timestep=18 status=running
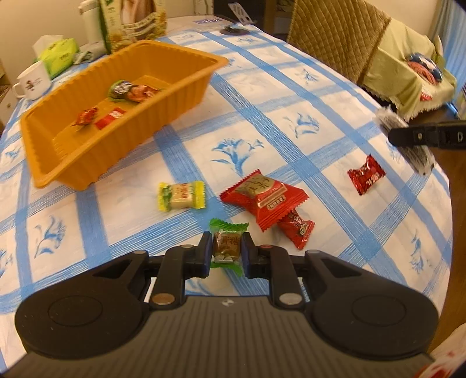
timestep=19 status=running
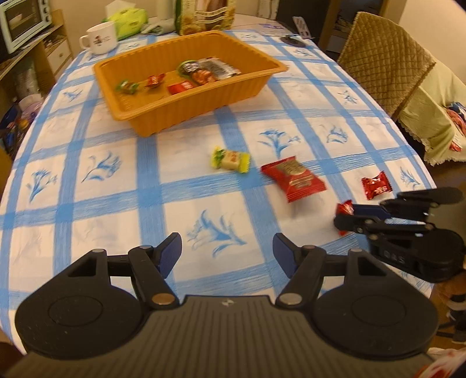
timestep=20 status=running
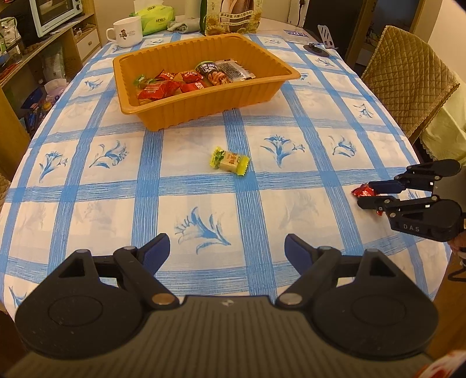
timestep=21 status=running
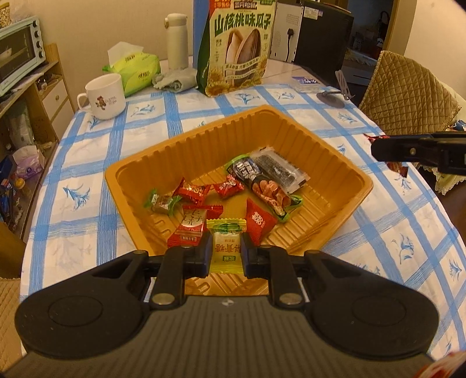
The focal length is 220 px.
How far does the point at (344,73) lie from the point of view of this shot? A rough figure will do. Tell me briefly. The depth of the point at (344,73) is 266 centimeters.
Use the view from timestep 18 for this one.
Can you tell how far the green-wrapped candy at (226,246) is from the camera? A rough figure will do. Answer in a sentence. The range from the camera to the green-wrapped candy at (226,246) is 14 centimeters.
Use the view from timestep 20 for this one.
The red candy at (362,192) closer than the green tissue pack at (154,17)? Yes.
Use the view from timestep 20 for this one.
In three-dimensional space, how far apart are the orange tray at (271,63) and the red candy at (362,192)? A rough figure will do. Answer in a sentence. The Euclidean distance from the orange tray at (271,63) to the red candy at (362,192) measures 27 centimeters.
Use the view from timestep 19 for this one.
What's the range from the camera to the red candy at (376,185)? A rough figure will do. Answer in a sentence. The red candy at (376,185) has a depth from the camera of 26 centimeters.
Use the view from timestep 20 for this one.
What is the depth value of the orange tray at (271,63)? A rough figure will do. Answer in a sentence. Along the camera's viewing axis, the orange tray at (271,63) is 34 centimeters out.
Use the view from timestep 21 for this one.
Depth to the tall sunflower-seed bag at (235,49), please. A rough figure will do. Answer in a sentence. Relative to the camera, the tall sunflower-seed bag at (235,49) sits at a depth of 42 centimeters.
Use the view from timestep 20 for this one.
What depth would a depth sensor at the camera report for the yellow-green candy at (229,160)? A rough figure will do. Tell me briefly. The yellow-green candy at (229,160) sits 27 centimeters from the camera.
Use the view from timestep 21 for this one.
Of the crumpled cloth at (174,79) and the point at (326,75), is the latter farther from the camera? Yes.
